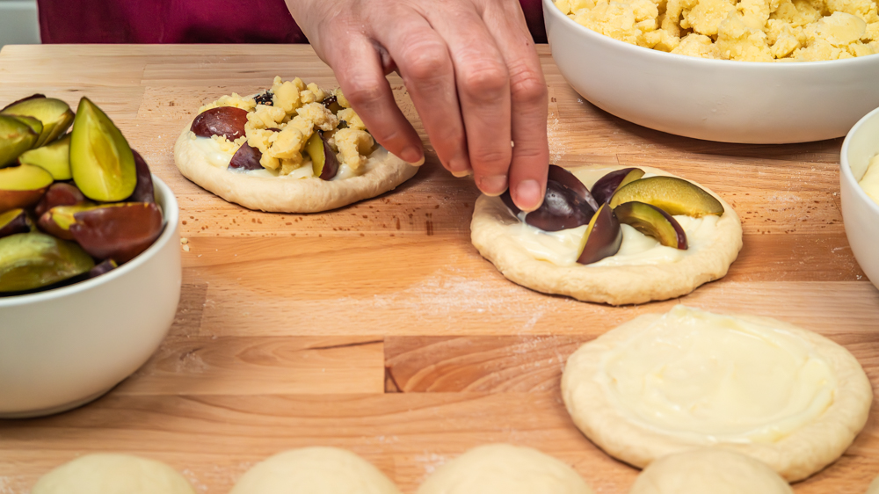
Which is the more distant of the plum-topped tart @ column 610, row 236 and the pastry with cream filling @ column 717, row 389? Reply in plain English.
In this photo, of the plum-topped tart @ column 610, row 236 and the pastry with cream filling @ column 717, row 389, the more distant one is the plum-topped tart.
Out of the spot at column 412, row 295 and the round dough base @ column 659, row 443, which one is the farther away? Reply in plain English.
From the camera's viewpoint, the farther of the spot at column 412, row 295 and the round dough base @ column 659, row 443 is the spot at column 412, row 295.
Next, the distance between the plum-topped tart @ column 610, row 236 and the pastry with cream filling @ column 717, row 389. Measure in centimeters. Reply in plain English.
Going straight from the plum-topped tart @ column 610, row 236 to the pastry with cream filling @ column 717, row 389 covers 9.2 cm.
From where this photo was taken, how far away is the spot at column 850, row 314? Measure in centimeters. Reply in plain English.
In camera coordinates, the spot at column 850, row 314 has a depth of 47.9 cm.
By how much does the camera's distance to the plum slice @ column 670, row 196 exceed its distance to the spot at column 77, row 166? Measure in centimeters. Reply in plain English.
The range offset of the plum slice @ column 670, row 196 beyond the spot at column 77, row 166 is 12.3 cm.
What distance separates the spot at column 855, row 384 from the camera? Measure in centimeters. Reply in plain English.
The range from the camera to the spot at column 855, row 384 is 42.5 cm.
